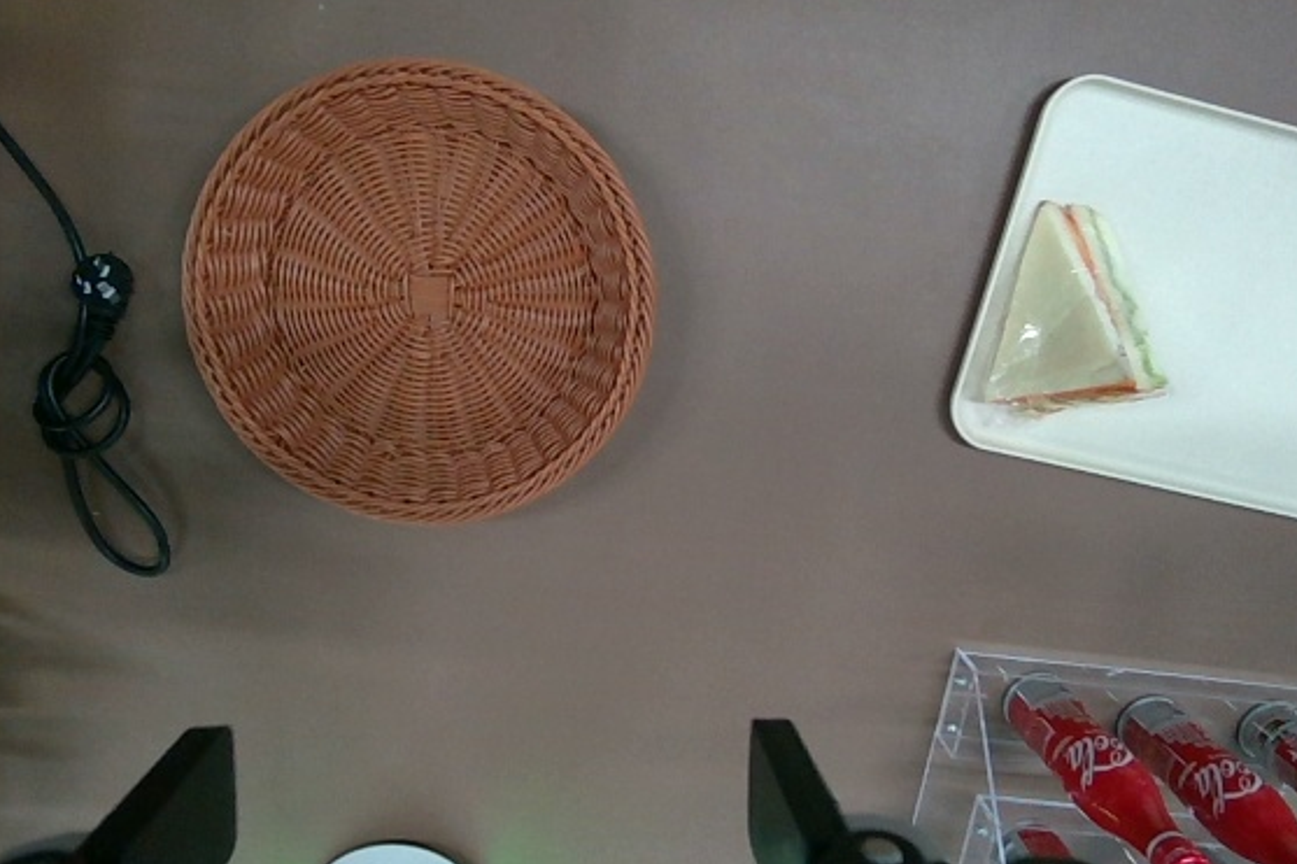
- how wide the sandwich is in cm? Round it.
- 9 centimetres
- Checking: how far is the sandwich @ [1072, 343] from the tray @ [1232, 208] in cm? Round it.
- 15 centimetres
- Estimate the camera's range to the tray @ [1232, 208]. I need it in cm. Round it.
- 63 centimetres
